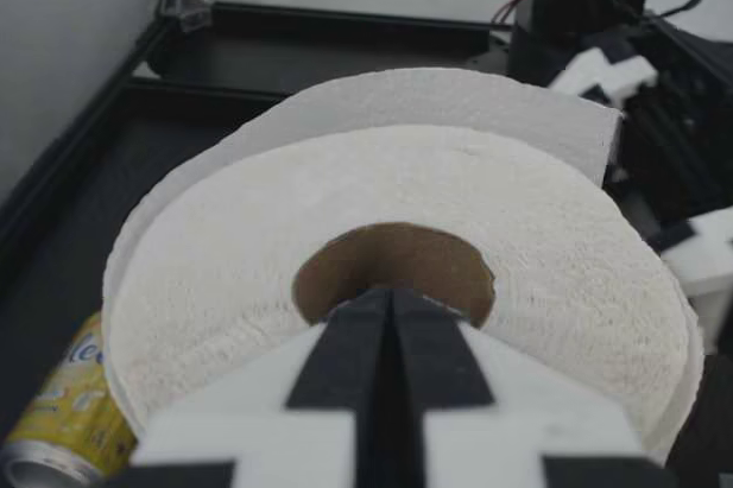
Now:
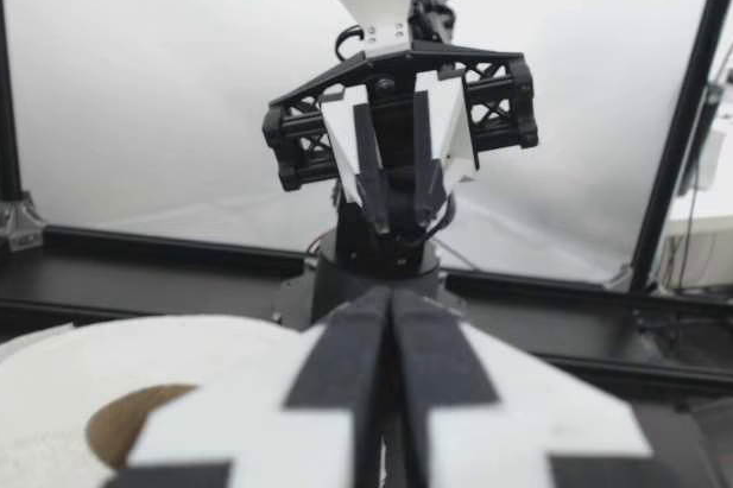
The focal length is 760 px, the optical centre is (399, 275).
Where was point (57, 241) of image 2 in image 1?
[225, 20]
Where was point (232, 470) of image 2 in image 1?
on the gripper
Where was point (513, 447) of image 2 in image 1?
on the gripper
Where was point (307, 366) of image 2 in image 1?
on the gripper
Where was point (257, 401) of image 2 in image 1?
on the gripper
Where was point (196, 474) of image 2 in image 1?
on the gripper
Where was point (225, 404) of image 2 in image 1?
on the gripper
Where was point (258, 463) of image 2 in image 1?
on the gripper
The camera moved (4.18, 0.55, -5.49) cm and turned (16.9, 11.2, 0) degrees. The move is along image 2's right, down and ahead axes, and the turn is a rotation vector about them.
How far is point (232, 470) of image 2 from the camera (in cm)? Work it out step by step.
Same point in image 1: it moves with the camera, so can't triangulate
Depth by eye: about 6.3 cm
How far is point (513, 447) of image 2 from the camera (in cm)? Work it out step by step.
Same point in image 1: it moves with the camera, so can't triangulate
Depth by eye: about 6.6 cm
